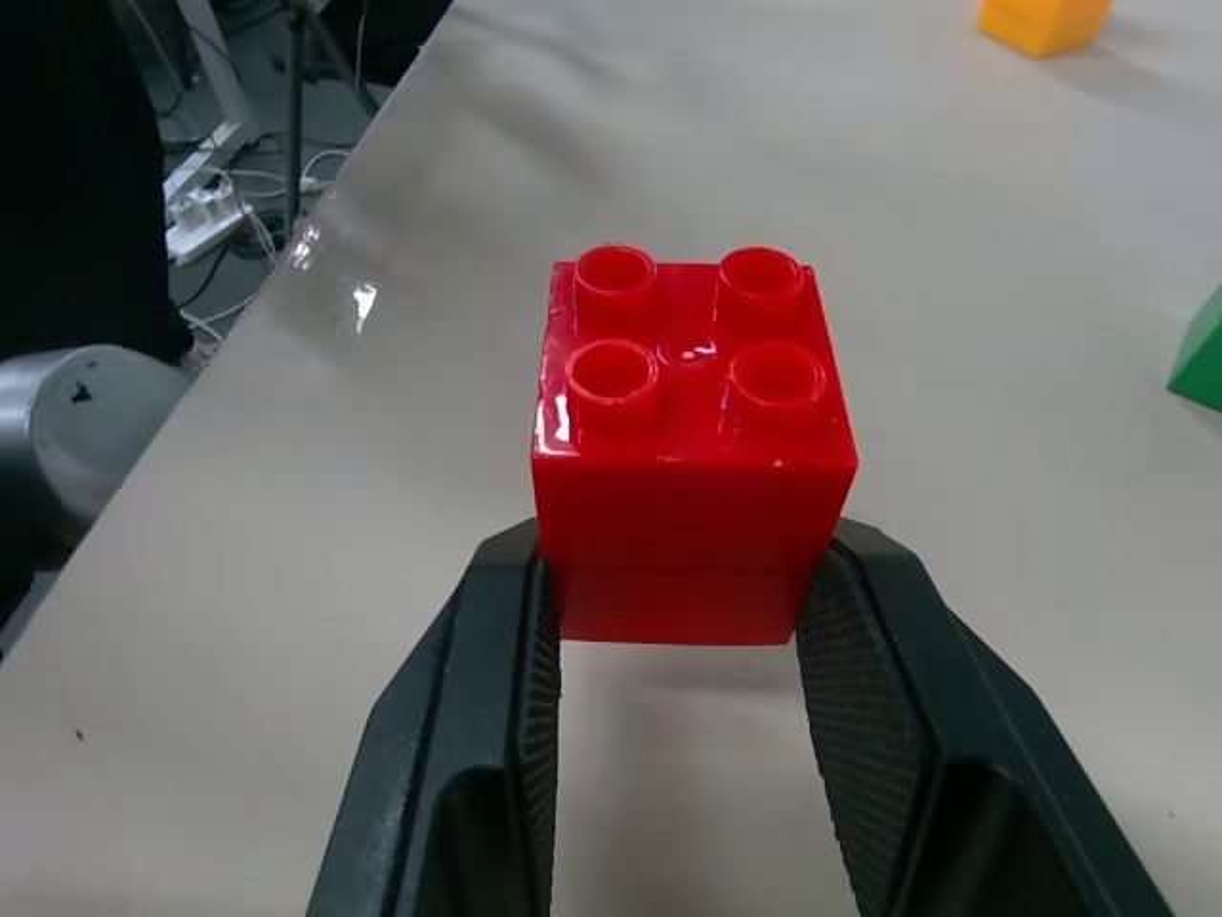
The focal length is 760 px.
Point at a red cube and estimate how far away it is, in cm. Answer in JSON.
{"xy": [694, 457], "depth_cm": 7.2}
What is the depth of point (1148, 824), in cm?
10.2
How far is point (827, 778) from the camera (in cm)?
7.9
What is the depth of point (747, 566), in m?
0.083
